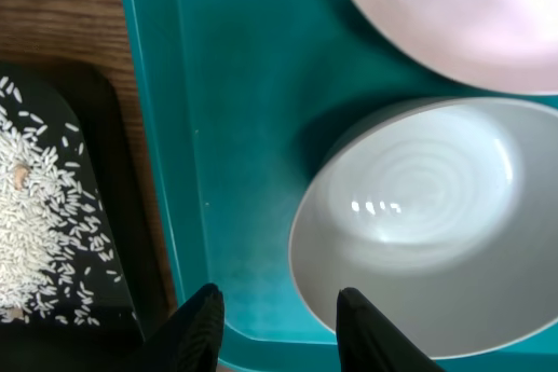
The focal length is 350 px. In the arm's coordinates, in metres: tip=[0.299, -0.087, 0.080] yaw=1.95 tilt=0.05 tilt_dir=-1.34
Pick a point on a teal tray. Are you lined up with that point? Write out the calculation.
Teal tray: at (228, 146)
Where the gripper would land: (288, 172)
Offset right in the picture ≈ -0.029 m
Offset up in the picture ≈ 0.013 m
Picture right, in the arm's axes = (cos(yaw), sin(yaw)) = (cos(1.95), sin(1.95)) = (-0.370, 0.929)
Picture up, in the arm's axes = (-sin(yaw), cos(yaw)) = (-0.929, -0.370)
Move = offset right × picture right + offset up × picture up = -0.029 × (-0.370, 0.929) + 0.013 × (-0.929, -0.370) = (-0.001, -0.032) m
Goal = tip + move = (0.299, -0.087) + (-0.001, -0.032) = (0.298, -0.119) m
Distance to move = √((-0.001)² + (-0.032)²) = 0.032 m
Lined up (within 0.02 m)? 0.032 ≥ 0.02, so no
